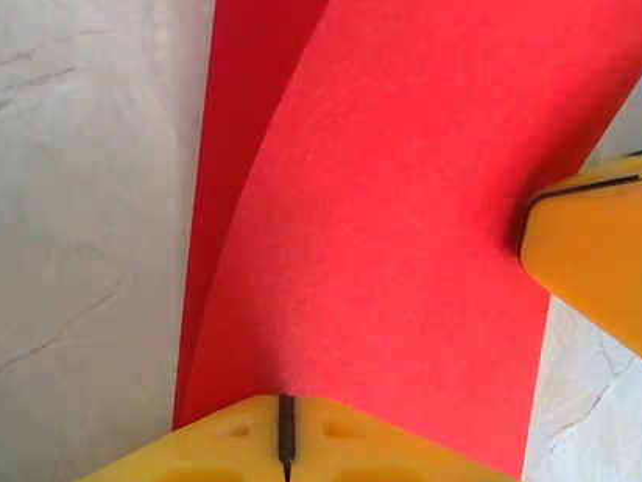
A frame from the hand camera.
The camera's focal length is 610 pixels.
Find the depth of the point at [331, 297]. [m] 0.096
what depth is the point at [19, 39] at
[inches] 2.3
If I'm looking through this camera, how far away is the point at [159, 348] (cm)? 7.9
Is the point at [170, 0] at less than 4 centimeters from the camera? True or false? False.
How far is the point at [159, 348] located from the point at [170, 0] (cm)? 4.3
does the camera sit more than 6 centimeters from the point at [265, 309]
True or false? True.
